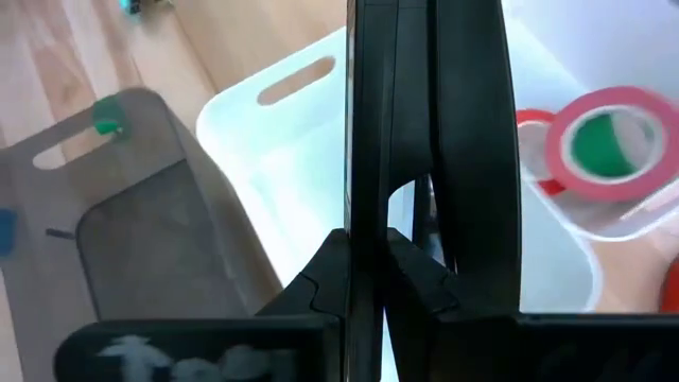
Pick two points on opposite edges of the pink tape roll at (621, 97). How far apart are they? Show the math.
Real size ≈ 6.3 cm
Edge pixels: (612, 88), (612, 201)
Apparent size = 201 − 88 = 113 px
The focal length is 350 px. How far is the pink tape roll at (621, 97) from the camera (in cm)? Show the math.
Depth = focal length × real size ÷ apparent size = 350 × 6.3 ÷ 113 = 19.5 cm
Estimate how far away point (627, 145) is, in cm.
19.4
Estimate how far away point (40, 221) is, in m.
0.246
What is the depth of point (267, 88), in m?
0.224
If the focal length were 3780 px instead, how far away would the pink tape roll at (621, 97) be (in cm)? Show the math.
Depth = focal length × real size ÷ apparent size = 3780 × 6.3 ÷ 113 = 210.7 cm
